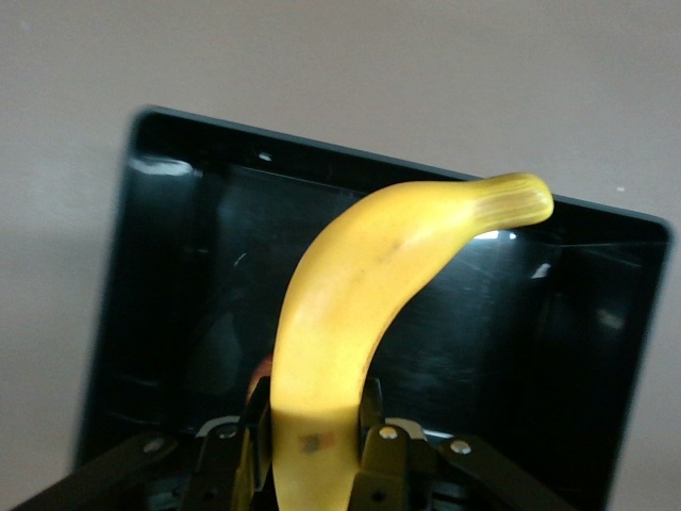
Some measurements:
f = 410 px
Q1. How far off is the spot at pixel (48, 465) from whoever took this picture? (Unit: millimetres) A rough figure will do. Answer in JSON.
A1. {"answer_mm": 331}

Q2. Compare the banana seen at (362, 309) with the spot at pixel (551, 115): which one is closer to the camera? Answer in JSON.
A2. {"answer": "banana seen at (362, 309)"}

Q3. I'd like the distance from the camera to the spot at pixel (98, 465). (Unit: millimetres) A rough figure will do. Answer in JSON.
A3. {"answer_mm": 102}

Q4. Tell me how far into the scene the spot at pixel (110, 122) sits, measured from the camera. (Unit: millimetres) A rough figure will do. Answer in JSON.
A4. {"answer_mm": 317}

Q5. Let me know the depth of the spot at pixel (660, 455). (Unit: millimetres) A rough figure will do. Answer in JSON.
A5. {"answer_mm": 356}

